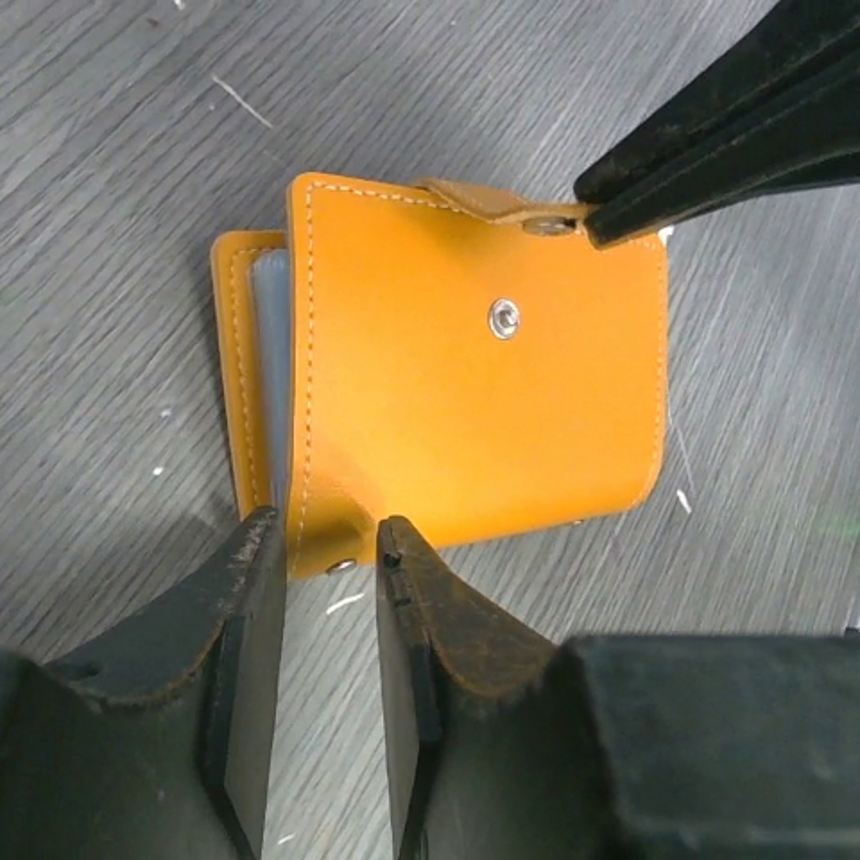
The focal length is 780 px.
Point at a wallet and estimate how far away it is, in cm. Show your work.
Pixel: (443, 339)
Edge pixels: (432, 181), (463, 542)
Span in pixels = √((463 − 432)² + (542 − 181)²) = 362 px
Real span ≈ 7.9 cm
Depth = focal length × real span / span in pixels = 780 × 7.9 / 362 = 17.0 cm
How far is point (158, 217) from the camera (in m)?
0.160
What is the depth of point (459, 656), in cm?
7.8
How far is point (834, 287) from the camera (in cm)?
30.2
